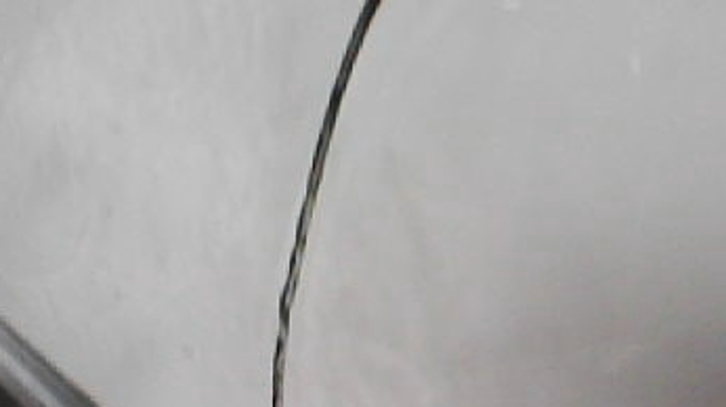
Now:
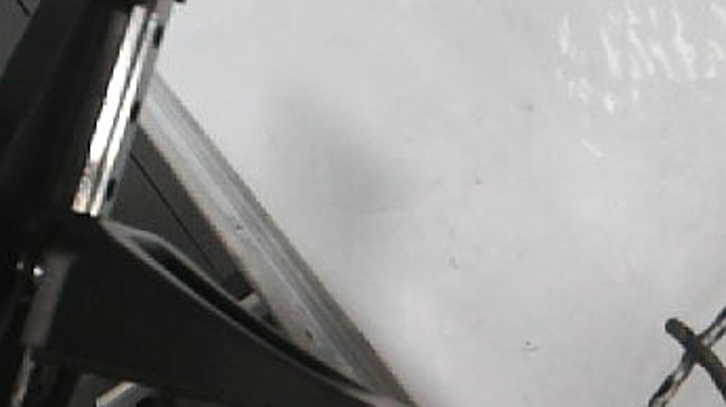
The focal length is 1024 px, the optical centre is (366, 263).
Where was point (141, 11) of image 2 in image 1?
moved
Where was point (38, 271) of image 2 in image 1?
moved
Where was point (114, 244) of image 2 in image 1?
moved
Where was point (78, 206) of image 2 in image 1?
moved
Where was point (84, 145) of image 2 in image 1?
moved
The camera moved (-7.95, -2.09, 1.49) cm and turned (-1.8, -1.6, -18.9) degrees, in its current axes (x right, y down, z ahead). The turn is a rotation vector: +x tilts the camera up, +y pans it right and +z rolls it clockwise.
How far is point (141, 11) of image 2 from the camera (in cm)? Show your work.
In image 1: it moved, so can't triangulate
Depth by eye ~ 18.2 cm
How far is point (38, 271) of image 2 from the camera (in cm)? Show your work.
In image 1: it moved, so can't triangulate
Depth by eye ~ 17.1 cm
